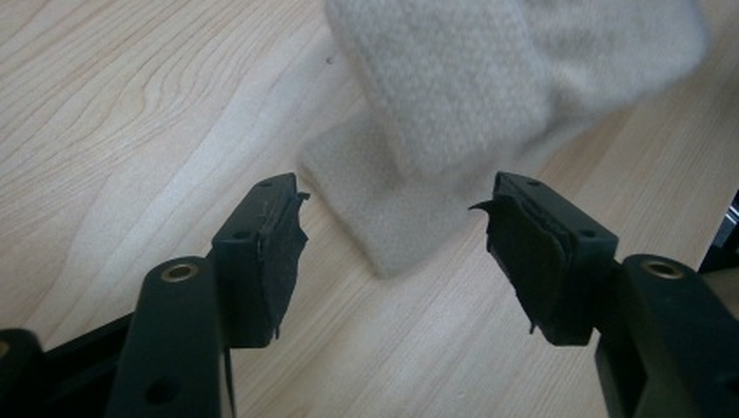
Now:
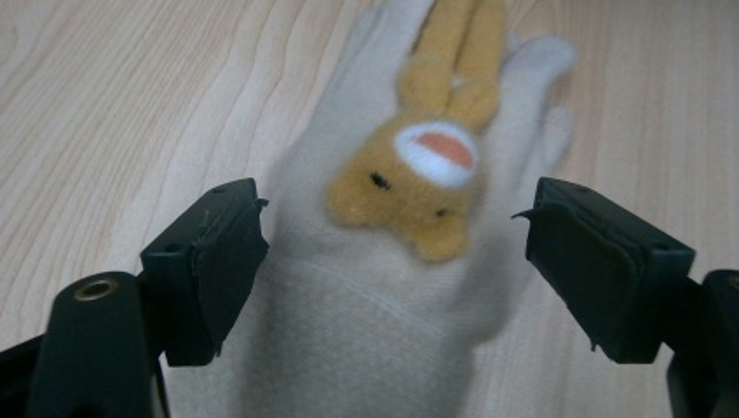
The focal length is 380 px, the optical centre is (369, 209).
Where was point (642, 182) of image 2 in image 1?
[626, 183]
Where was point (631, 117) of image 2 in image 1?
[640, 141]
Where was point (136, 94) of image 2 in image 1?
out of view
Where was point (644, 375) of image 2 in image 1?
hidden
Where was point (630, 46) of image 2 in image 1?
[663, 96]
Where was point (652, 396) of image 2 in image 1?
hidden
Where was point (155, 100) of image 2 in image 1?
out of view
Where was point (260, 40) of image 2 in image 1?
out of view
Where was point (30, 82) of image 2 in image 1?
out of view
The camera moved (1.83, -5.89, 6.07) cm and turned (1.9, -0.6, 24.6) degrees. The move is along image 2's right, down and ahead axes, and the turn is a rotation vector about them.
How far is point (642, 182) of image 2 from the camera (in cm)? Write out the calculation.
Match in image 1: (626, 183)
Lens distortion: small
Corrected for the turn = (626, 183) rotated by (-1.9, 0.6, -24.6) degrees = (598, 90)
Parallax in y = 90 - 182 = -92 px
Pixels from centre = 90 - 209 = -119 px
Depth = (focal length * move down - pixels from centre * move ahead) / parallax = (380 * (-5.89) - (-119) * 6.07) / (-92) = (-2238.2 - (-722.33)) / (-92) = -1515.87 / (-92) = 16.5 cm
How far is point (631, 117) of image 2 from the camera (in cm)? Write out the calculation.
Match in image 1: (640, 141)
Lens distortion: small
Corrected for the turn = (640, 141) rotated by (-1.9, 0.6, -24.6) degrees = (593, 46)
Parallax in y = 46 - 117 = -71 px
Pixels from centre = 46 - 209 = -163 px
Depth = (focal length * move down - pixels from centre * move ahead) / parallax = (380 * (-5.89) - (-163) * 6.07) / (-71) = (-2238.2 - (-989.41)) / (-71) = -1248.79 / (-71) = 17.6 cm
